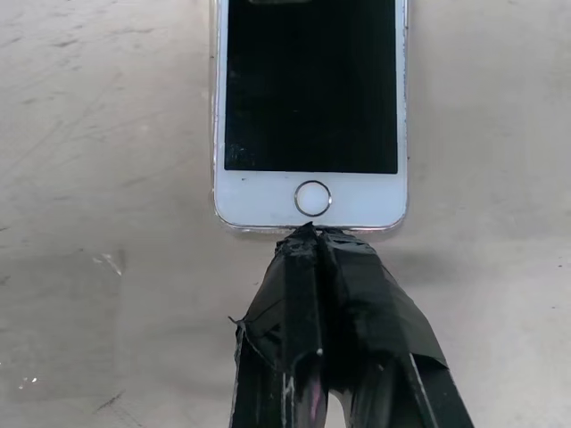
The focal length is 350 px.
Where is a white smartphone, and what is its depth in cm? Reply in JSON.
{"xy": [310, 95], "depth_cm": 10.5}
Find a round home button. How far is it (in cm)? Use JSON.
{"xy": [312, 198], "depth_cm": 10.6}
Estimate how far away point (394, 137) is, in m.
0.110
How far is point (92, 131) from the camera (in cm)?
10.7
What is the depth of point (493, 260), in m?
0.118
